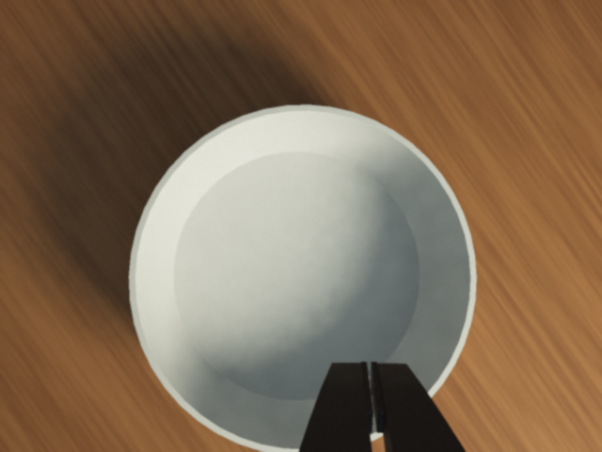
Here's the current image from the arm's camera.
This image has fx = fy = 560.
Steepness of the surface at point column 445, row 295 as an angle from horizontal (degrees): 74
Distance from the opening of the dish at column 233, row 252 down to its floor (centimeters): 3
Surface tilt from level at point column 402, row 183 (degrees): 67
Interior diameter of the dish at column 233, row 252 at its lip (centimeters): 13
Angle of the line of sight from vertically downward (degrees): 6
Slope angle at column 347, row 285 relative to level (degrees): 0
